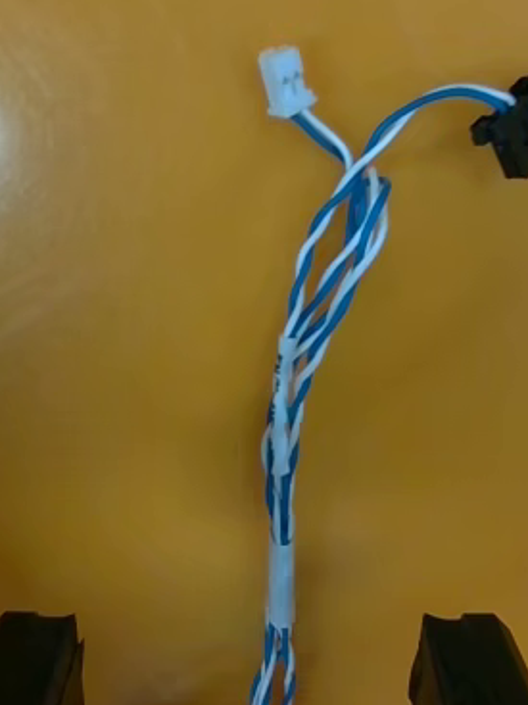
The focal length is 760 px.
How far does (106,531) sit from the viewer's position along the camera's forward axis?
0.144 m

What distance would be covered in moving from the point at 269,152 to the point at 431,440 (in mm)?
56

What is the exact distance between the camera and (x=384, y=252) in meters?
0.116

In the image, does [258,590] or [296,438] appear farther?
[258,590]

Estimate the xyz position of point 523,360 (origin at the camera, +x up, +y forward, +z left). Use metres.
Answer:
(-0.001, 0.122, -0.041)

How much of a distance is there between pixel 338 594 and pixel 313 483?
0.99 inches

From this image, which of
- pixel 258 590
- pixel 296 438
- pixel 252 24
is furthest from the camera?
pixel 258 590

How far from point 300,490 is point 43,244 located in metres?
0.061

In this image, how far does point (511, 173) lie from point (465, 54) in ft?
0.059

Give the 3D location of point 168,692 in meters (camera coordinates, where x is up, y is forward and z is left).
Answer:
(-0.068, 0.161, 0.019)

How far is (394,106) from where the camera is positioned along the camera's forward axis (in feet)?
0.348

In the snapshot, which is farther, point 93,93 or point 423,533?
point 423,533

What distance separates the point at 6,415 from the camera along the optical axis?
134 millimetres

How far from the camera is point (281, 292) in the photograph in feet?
0.394

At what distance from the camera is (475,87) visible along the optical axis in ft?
0.328

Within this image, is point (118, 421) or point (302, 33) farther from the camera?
point (118, 421)

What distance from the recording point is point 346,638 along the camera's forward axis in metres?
0.151

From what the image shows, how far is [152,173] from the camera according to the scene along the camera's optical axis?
113 mm

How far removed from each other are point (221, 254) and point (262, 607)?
7.1 centimetres

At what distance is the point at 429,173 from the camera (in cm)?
11.0

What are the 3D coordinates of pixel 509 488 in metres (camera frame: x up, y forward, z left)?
(-0.023, 0.133, -0.042)

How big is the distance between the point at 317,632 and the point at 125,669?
4.0cm

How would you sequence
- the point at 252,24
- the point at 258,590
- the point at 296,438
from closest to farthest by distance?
1. the point at 252,24
2. the point at 296,438
3. the point at 258,590
